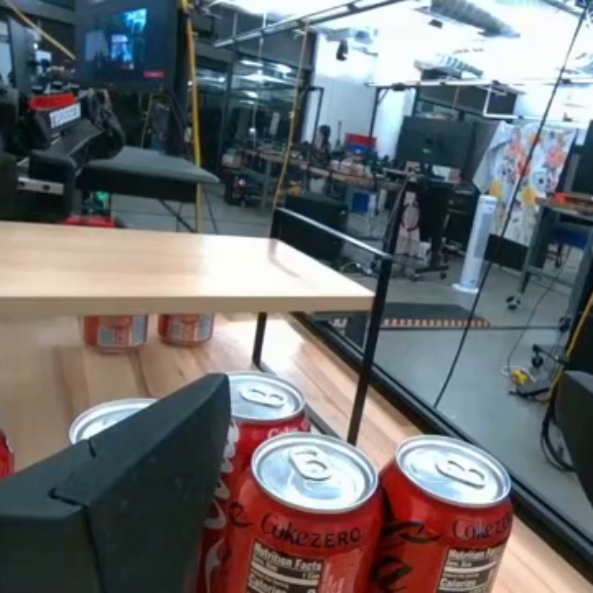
up/down in my cam frame to face the red can at [308, 509]
Return JSON.
Answer:
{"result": "down"}
If the end effector travels 40 millimetres straight along where it's pointed, does it stop short of the red can at [308, 509]? Return JSON.
Answer:
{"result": true}
To grab the red can at [308, 509], do I steer left or right? Return JSON.
Answer:
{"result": "left"}
Distance from the jaw tips to the black frame rail at [378, 307] along the approach axis (mm)? No need to be exact. Return JSON.
Answer:
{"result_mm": 309}
